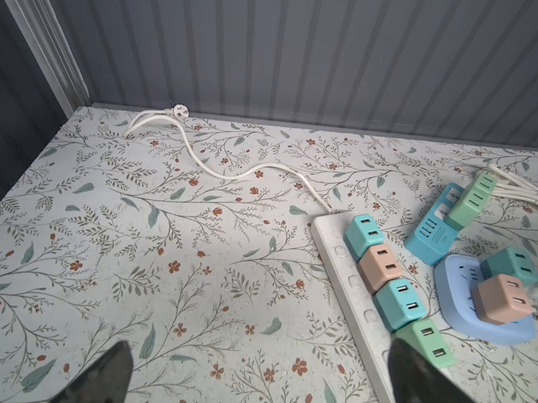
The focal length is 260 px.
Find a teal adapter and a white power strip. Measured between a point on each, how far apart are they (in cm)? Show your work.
Teal adapter: at (364, 235), depth ≈ 32.0 cm
White power strip: at (372, 337), depth ≈ 29.3 cm
Gap in the image plane ≈ 10.6 cm
Depth gap = 32.0 - 29.3 = 2.7 cm
Distance = √(gap in the image plane² + depth gap²) = √(10.6² + 2.7²) = 10.9 cm
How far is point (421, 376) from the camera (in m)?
0.076
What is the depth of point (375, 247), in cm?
31.3
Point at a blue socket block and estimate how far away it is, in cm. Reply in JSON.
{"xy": [431, 240], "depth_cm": 38.0}
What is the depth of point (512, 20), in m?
0.443
